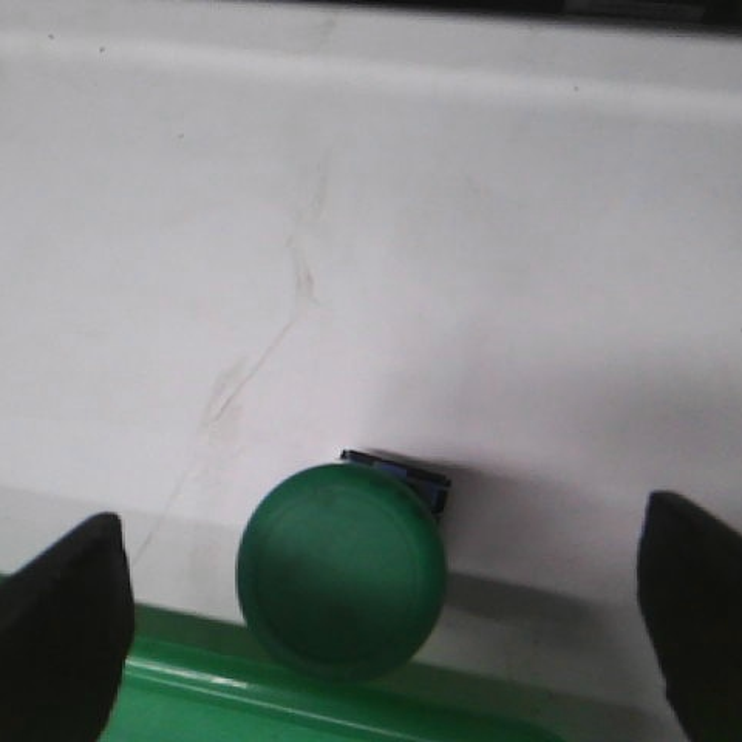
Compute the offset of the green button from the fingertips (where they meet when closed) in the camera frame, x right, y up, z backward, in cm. -0.9, -0.6, -2.1
